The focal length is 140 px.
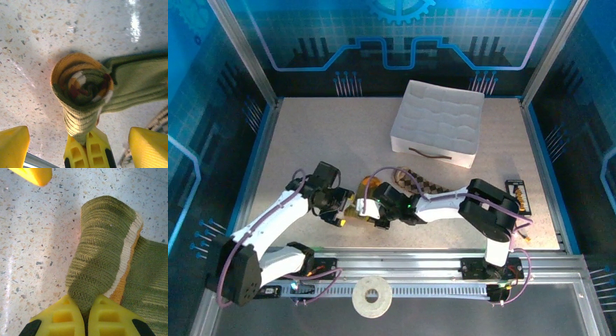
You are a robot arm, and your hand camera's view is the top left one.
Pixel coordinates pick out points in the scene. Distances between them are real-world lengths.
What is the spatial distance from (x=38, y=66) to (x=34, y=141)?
13.5 centimetres

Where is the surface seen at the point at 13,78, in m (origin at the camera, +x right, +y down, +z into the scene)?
(-0.063, -0.005, 0.118)

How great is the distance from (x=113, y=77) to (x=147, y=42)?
0.047m

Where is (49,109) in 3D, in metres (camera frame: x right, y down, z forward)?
(-0.042, 0.030, 0.161)

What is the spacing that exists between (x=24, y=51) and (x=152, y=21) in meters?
0.114

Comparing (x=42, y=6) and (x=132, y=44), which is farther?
(x=132, y=44)

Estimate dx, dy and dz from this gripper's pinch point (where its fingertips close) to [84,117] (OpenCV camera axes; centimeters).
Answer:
(0.4, -0.5, 2.4)

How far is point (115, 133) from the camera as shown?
0.263 meters

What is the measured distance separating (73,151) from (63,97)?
75mm

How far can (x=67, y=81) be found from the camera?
0.120 m

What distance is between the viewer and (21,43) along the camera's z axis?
101mm

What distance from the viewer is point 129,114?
0.752ft

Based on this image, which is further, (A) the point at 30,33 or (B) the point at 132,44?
(B) the point at 132,44

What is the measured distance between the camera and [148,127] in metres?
0.282

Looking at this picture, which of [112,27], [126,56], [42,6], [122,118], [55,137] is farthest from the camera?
[122,118]

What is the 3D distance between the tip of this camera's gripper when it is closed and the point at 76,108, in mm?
23

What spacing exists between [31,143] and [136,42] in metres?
0.196

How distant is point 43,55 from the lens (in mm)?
113

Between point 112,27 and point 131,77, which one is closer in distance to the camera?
point 112,27

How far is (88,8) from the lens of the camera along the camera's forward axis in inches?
3.90

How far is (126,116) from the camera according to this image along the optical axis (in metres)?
0.230

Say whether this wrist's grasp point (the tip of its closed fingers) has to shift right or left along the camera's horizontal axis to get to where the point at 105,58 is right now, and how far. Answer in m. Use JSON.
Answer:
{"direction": "right", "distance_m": 0.025}

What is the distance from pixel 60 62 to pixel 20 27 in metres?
0.039

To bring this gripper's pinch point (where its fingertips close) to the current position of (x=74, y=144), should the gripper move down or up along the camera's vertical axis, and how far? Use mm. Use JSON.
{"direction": "down", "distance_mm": 33}

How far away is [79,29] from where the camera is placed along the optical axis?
0.108 metres

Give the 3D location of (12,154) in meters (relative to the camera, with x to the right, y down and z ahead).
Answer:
(-0.038, 0.038, 0.070)

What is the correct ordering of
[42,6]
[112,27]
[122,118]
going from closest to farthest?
[42,6] → [112,27] → [122,118]
